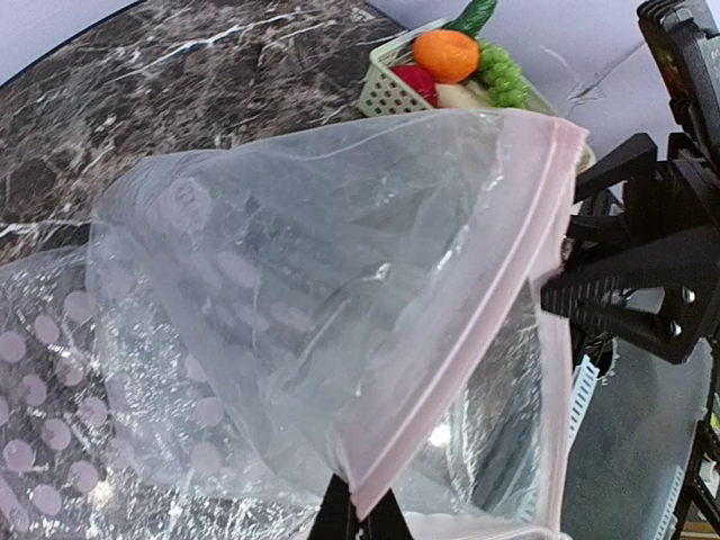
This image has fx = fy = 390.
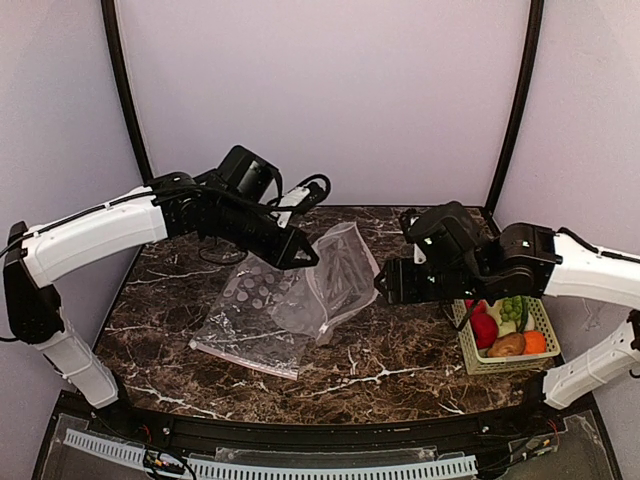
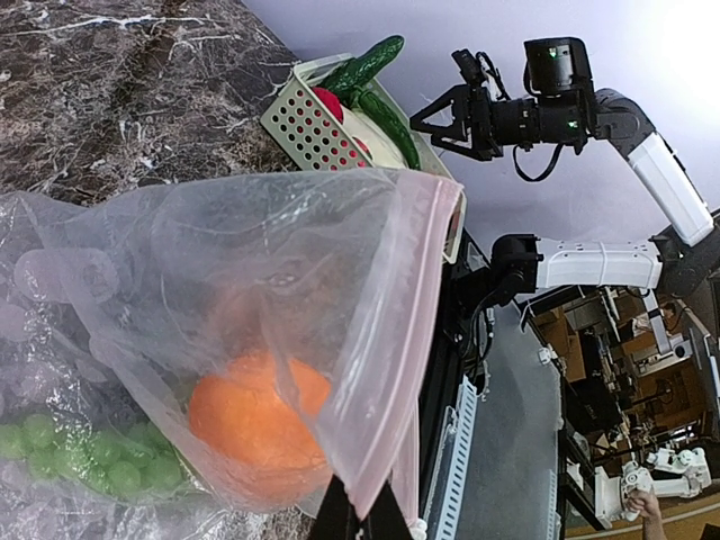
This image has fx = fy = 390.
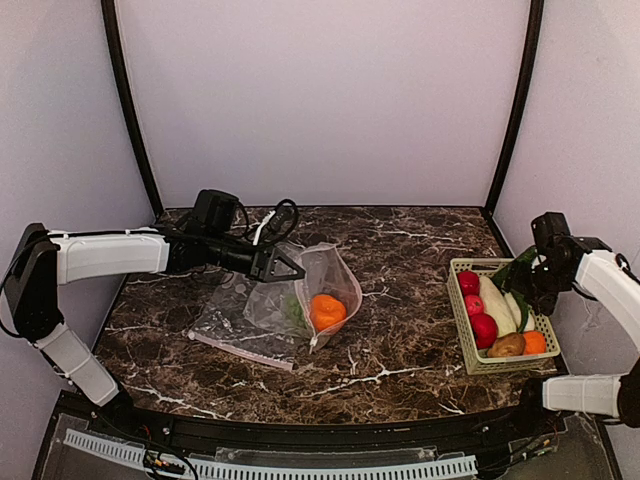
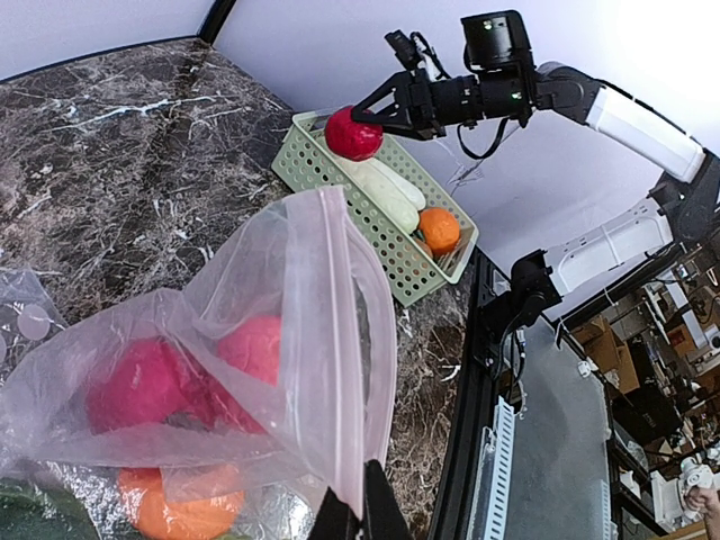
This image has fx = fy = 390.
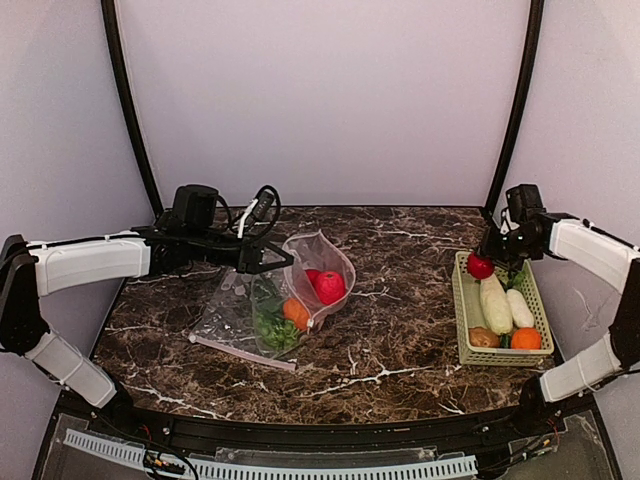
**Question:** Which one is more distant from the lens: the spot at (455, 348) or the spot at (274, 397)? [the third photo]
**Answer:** The spot at (455, 348) is the farther one.

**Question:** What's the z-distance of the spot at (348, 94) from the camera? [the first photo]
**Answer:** Somewhere near 45.1 cm.

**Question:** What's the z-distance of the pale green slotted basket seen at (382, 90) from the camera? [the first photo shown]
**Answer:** The pale green slotted basket seen at (382, 90) sits about 39.4 cm away.

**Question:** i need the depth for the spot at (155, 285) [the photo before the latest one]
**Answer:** Its depth is about 31.6 cm.

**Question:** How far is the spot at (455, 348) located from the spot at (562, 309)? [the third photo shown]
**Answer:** It's about 329.0 cm.

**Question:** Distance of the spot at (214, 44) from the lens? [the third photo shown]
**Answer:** Estimated at 43.0 cm.

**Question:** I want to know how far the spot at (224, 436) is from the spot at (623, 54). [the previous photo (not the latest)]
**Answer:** Estimated: 76.7 cm.

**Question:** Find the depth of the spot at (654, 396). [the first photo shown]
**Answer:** It's 47.8 cm away.

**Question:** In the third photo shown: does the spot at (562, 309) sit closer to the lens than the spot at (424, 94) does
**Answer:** No

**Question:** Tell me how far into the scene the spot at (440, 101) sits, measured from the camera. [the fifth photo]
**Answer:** Depth: 40.6 cm.

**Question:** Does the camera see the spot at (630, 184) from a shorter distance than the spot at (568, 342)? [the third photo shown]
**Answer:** Yes

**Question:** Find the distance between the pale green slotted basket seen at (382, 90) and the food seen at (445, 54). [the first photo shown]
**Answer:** Just about 8.9 cm.

